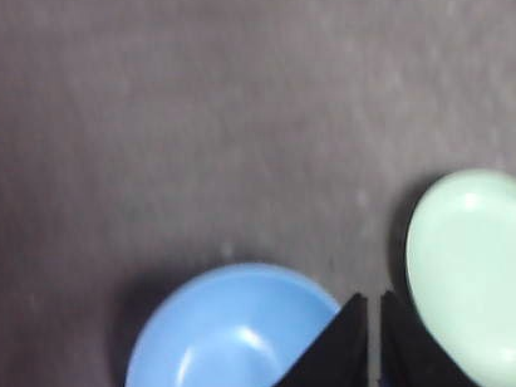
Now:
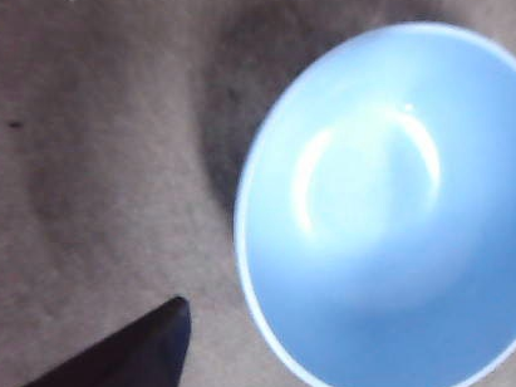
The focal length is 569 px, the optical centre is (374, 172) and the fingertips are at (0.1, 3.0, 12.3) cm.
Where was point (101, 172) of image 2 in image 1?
out of view
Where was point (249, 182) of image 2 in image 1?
out of view
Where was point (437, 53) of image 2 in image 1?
[263, 290]
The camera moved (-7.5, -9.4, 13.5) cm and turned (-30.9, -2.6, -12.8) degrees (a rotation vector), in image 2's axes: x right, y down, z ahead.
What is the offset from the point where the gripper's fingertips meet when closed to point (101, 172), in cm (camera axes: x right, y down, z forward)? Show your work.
Same point in image 1: out of view, so can't triangulate
Depth by eye ≈ 20.8 cm
Right of the camera = (x - centre x) · depth / focal length = (101 - 374) · 20.8 / 569 = -10.0 cm
Down from the camera = (y - centre y) · depth / focal length = (172 - 172) · 20.8 / 569 = 0.0 cm
From the fingertips = (right, down, depth) - fingertips = (-10.0, 0.0, 20.8) - (0.1, 3.0, 12.3) = (-10.1, -3.0, 8.5) cm
Between the fingers? no
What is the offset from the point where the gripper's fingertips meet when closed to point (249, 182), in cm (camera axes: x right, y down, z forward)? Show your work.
Same point in image 1: out of view, so can't triangulate
Depth by eye ≈ 17.8 cm
Right of the camera = (x - centre x) · depth / focal length = (249 - 374) · 17.8 / 569 = -3.9 cm
Down from the camera = (y - centre y) · depth / focal length = (182 - 172) · 17.8 / 569 = 0.3 cm
From the fingertips = (right, down, depth) - fingertips = (-3.9, 0.3, 17.8) - (0.1, 3.0, 12.3) = (-4.0, -2.7, 5.5) cm
Between the fingers? no
